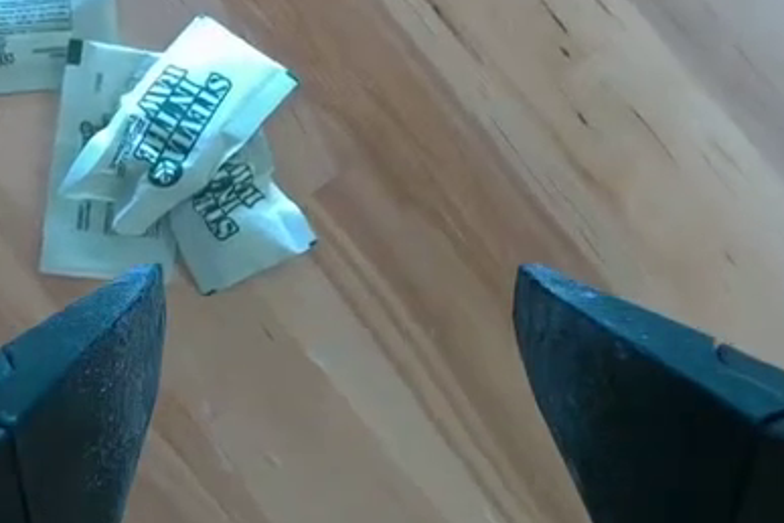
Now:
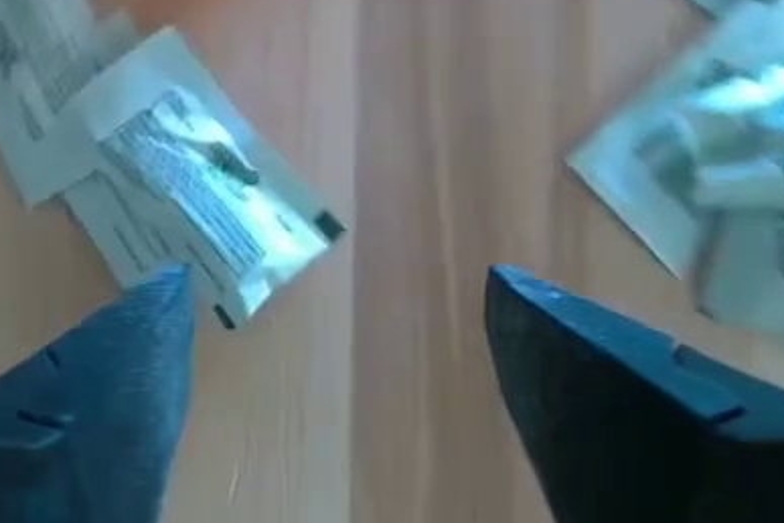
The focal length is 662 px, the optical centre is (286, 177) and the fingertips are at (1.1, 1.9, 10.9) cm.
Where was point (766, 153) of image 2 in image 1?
[138, 178]
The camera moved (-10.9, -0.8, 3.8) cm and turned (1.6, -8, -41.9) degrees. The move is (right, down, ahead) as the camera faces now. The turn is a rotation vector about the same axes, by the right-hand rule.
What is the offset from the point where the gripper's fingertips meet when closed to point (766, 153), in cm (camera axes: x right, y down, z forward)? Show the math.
Same point in image 1: (138, 178)
Lens distortion: small
Without the rotation = (138, 178) rotated by (-1.6, 8, 41.9) degrees = (255, 130)
Shift in x = 255 − 766 = -511 px
Pixels from centre = 255 − 286 = -31 px
Depth = (focal length × move right − pixels from centre × move ahead) ÷ shift = (662 × (-10.9) − (-31) × 3.8) ÷ (-511) = (-7215.8 − (-117.8)) ÷ (-511) = -7098 ÷ (-511) = 13.9 cm
Right of the camera = (x − centre x) × depth ÷ focal length = (766 − 286) × 13.9 ÷ 662 = 10.1 cm
Down from the camera = (y − centre y) × depth ÷ focal length = (153 − 177) × 13.9 ÷ 662 = -0.5 cm
Offset = (right, down, depth) − fingertips = (10.1, -0.5, 13.9) − (1.1, 1.9, 10.9) = (9.0, -2.4, 3.0) cm
Between the fingers? no
